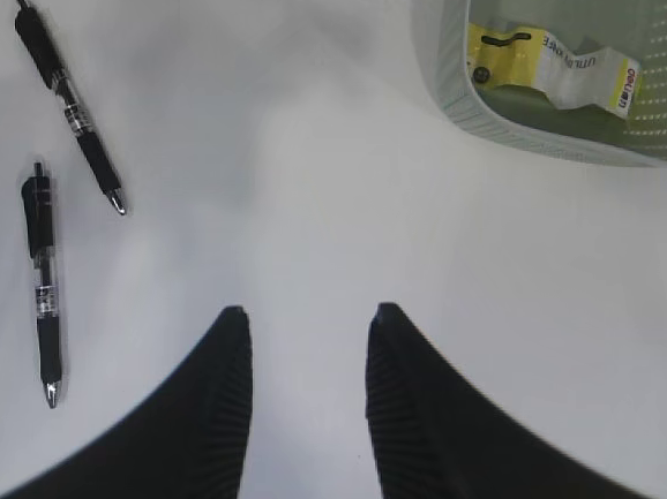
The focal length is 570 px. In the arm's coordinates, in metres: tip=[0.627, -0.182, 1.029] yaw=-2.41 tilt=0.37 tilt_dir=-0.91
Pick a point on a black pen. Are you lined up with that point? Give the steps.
Black pen: at (36, 189)
Where the gripper would land: (288, 223)
Error right in the picture ~ -0.151 m
Error up in the picture ~ 0.022 m
Picture right, in the arm's axes = (cos(yaw), sin(yaw)) = (cos(-2.41), sin(-2.41)) = (-0.744, -0.668)
Picture up, in the arm's axes = (-sin(yaw), cos(yaw)) = (0.668, -0.744)
Move = error right * picture right + error up * picture up = -0.151 * (-0.744, -0.668) + 0.022 * (0.668, -0.744) = (0.127, 0.084) m
Goal = tip + move = (0.627, -0.182) + (0.127, 0.084) = (0.754, -0.098) m
Length of the move = sqrt(0.127**2 + 0.084**2) = 0.152 m
Lined up (within 0.02 m)? 0.152 >= 0.02, so no
